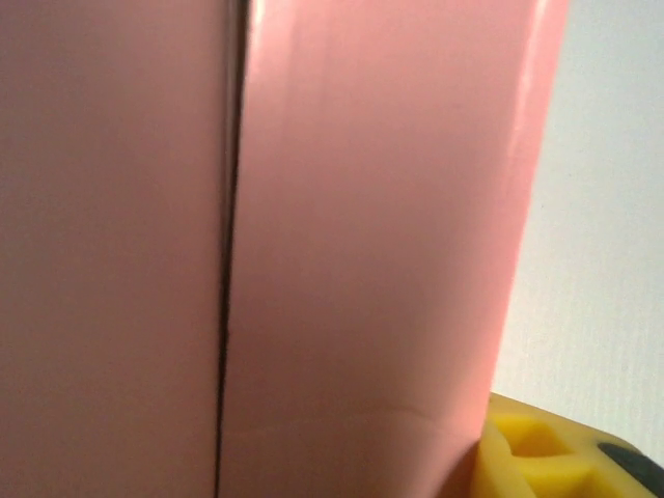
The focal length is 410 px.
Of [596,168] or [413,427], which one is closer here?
[413,427]

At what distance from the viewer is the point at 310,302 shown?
0.195 ft

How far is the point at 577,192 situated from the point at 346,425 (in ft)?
0.871

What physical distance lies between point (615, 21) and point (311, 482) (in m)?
0.369

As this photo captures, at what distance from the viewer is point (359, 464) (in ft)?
0.205

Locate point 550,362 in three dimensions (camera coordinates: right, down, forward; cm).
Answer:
(13.1, 6.7, 23.7)

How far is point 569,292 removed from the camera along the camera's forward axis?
246mm

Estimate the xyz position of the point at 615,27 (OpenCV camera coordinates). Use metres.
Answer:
(0.206, -0.159, 0.289)

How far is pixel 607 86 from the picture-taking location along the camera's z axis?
27.7cm

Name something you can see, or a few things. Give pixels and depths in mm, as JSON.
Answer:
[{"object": "pink box", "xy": [363, 259], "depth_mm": 60}]

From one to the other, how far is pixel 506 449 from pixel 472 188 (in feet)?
0.129

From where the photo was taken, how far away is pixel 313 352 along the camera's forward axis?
6.0 centimetres

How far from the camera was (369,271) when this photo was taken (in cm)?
6.0

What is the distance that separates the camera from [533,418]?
0.230 feet

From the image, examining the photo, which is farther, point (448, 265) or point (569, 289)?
point (569, 289)

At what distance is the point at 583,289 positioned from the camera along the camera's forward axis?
0.796 ft

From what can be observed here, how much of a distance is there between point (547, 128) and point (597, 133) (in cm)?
3.1

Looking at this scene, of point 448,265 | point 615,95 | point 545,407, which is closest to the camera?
point 448,265
